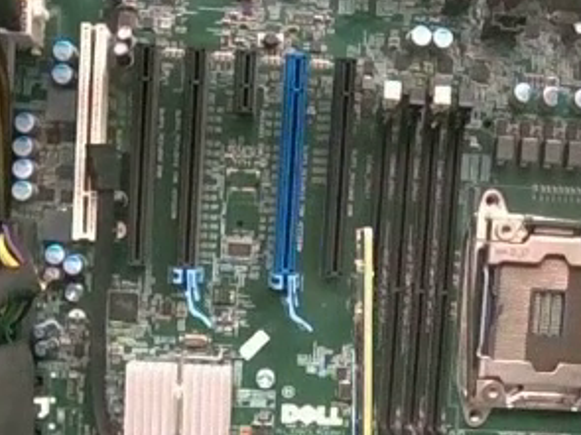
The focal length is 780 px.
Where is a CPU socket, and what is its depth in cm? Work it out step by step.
Position in the image: (548, 282)
Edge pixels: (540, 409), (553, 218)
Apparent span = √((553 - 540)² + (409 - 218)²) = 191 px
Actual span ≈ 8.3 cm
Distance = focal length × actual span / apparent span = 780 × 8.3 / 191 = 33.9 cm
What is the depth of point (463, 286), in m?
0.34
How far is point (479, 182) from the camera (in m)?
0.33
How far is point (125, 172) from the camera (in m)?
0.32
